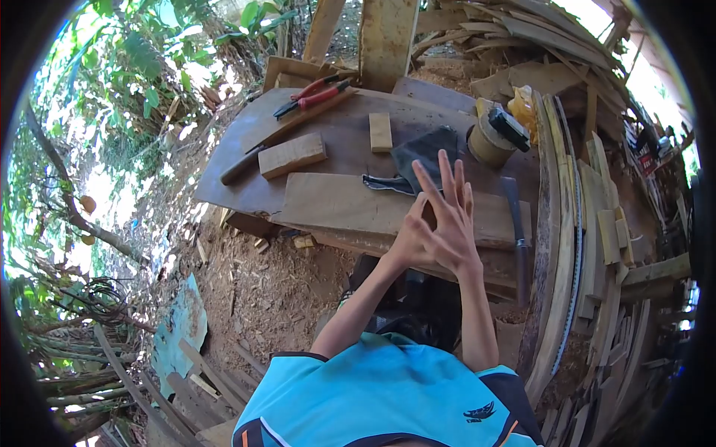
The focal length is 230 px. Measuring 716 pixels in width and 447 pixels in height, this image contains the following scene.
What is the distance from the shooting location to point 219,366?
1085 millimetres

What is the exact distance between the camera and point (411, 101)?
0.496m

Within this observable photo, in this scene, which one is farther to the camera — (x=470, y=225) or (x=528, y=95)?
(x=528, y=95)

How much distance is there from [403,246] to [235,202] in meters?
0.350

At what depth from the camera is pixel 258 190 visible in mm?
441

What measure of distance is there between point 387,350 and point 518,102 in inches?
28.34

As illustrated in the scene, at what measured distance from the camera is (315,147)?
1.411 feet

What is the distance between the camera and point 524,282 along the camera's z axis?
0.328m

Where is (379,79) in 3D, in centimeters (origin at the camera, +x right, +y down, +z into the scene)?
(7.7, -51.2, 70.0)

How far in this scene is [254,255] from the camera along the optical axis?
1.237 metres

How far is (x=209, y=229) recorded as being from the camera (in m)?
1.627

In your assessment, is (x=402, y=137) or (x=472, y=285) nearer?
(x=472, y=285)

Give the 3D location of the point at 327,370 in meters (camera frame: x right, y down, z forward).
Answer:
(-0.039, 0.190, 0.251)

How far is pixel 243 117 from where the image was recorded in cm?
49.6

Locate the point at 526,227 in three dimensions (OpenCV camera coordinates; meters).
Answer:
(0.344, 0.006, 0.378)

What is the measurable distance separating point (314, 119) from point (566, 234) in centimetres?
62.0

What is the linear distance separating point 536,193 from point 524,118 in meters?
0.259

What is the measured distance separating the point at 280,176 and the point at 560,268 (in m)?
0.615

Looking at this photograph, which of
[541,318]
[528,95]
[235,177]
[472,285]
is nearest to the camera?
[472,285]

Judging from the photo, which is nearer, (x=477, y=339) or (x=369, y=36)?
(x=477, y=339)

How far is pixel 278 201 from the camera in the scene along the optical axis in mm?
430

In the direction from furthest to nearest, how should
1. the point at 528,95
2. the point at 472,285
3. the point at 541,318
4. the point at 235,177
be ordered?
1. the point at 528,95
2. the point at 235,177
3. the point at 541,318
4. the point at 472,285

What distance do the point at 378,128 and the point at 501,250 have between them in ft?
1.130
